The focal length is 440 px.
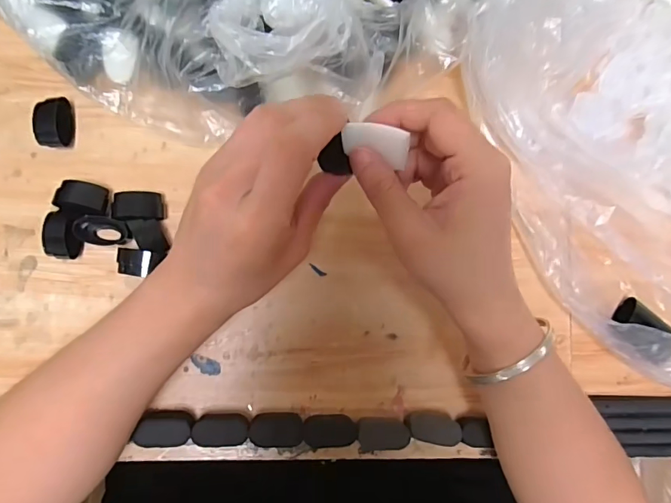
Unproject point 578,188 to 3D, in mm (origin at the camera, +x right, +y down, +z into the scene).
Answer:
(188, -48, 347)

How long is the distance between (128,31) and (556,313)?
0.358 metres

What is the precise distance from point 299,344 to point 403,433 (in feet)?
0.315

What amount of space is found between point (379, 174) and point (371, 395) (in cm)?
17.1

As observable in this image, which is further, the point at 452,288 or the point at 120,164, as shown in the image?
the point at 120,164

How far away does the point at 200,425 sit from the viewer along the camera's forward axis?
287mm

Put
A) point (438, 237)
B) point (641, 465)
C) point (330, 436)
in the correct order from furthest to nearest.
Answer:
point (641, 465) > point (330, 436) > point (438, 237)

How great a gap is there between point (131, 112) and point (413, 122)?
7.56 inches

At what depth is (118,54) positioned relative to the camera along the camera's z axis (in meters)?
0.283

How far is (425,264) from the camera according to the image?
227 mm

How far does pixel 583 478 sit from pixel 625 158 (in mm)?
236

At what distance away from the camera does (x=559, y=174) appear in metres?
0.343

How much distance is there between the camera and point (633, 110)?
0.364 m

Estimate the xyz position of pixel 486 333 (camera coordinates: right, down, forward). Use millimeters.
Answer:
(80, 44, 232)

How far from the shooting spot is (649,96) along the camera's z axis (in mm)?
364

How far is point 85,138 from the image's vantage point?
1.047ft

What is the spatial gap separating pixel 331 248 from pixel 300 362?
8.7cm

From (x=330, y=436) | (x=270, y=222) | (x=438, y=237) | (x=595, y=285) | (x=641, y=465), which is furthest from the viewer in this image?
(x=641, y=465)

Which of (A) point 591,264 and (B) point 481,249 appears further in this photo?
(A) point 591,264

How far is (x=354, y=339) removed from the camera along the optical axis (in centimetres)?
32.2

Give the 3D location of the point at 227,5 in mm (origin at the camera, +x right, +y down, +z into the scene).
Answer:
(-55, -124, 228)

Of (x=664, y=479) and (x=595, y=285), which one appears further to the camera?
(x=664, y=479)

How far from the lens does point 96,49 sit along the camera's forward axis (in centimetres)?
28.2
